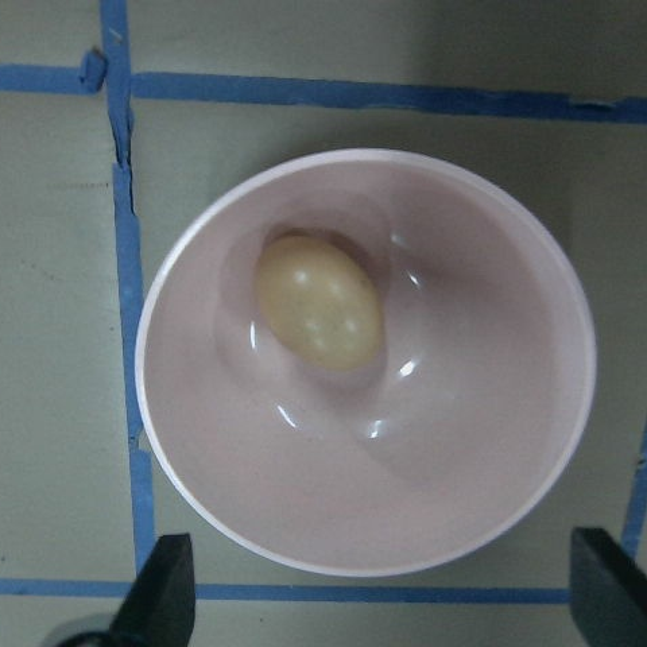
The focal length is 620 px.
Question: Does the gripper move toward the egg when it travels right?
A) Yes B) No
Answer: B

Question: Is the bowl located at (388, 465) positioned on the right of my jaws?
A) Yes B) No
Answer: A

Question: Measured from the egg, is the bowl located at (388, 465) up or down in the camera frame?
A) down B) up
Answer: A

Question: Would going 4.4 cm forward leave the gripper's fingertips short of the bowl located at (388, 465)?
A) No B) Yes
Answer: B

